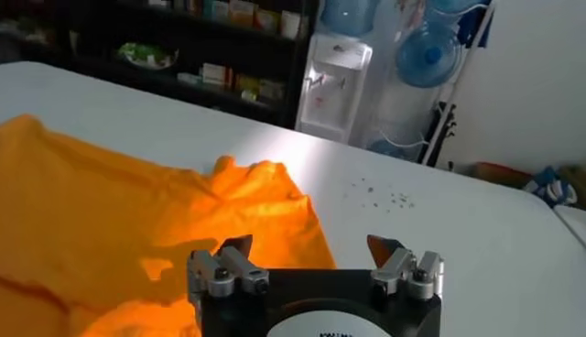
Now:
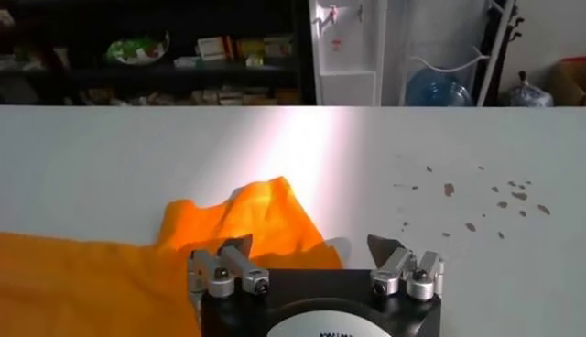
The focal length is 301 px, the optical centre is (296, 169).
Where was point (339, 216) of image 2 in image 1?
[311, 187]
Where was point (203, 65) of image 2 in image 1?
[203, 85]
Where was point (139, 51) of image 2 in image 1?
[150, 57]
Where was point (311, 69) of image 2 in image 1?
[295, 114]
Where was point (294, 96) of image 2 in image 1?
hidden
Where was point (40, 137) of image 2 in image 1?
[111, 102]
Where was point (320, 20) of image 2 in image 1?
[311, 79]
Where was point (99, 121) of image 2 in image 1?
[154, 103]
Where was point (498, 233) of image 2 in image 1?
[387, 209]
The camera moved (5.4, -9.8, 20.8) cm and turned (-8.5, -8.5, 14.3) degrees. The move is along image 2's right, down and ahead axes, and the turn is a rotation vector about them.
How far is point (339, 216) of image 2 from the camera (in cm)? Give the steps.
Same point in image 1: (311, 187)
Lens distortion: small
With the camera's turn undone = (311, 187) rotated by (8.5, 8.5, -14.3) degrees = (355, 133)
Shift in y = 133 - 216 = -83 px
Pixels from centre = 133 - 169 = -36 px
Depth = (focal length * move down - pixels from centre * move ahead) / shift = (301 * (-9.8) - (-36) * 20.8) / (-83) = (-2949.8 - (-748.8)) / (-83) = -2201 / (-83) = 26.5 cm
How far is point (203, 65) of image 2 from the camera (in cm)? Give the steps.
Same point in image 1: (203, 85)
Lens distortion: small
With the camera's turn undone = (203, 85) rotated by (8.5, 8.5, -14.3) degrees = (223, 60)
Shift in x = 223 - 203 = 20 px
Pixels from centre = 223 - 296 = -73 px
Depth = (focal length * move right - pixels from centre * move ahead) / shift = (301 * 5.4 - (-73) * 20.8) / 20 = (1625.4 - (-1518.4)) / 20 = 3143.8 / 20 = 157.2 cm
